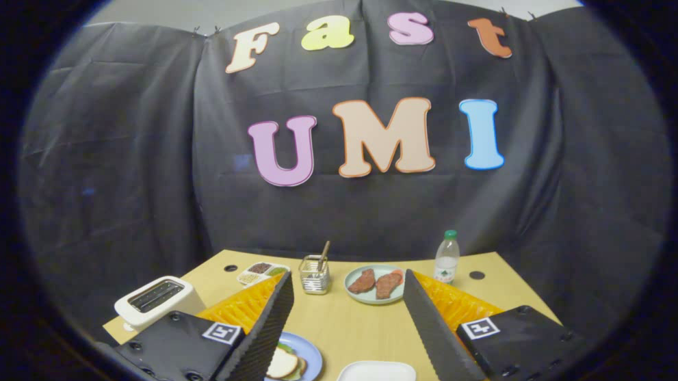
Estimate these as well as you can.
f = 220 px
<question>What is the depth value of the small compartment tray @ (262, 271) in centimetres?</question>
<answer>70.0 cm</answer>
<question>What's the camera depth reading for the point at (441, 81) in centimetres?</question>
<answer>63.7 cm</answer>
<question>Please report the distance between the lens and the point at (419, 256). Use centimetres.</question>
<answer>80.0 cm</answer>
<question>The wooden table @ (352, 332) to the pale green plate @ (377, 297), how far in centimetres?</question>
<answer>14.3 cm</answer>
